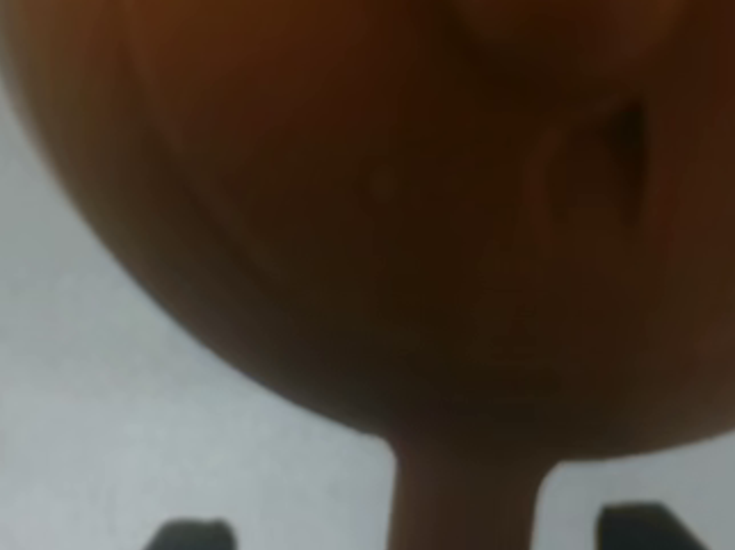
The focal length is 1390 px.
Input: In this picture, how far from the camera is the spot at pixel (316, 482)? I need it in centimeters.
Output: It's about 17.1cm away.
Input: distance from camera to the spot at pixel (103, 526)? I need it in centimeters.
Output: 17.3cm from the camera.
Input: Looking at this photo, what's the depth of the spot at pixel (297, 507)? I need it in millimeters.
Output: It's 172mm away.
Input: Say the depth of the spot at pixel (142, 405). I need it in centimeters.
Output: Estimated at 16.9cm.
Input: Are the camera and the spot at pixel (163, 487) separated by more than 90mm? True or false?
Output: True
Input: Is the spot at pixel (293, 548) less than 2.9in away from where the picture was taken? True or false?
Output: False
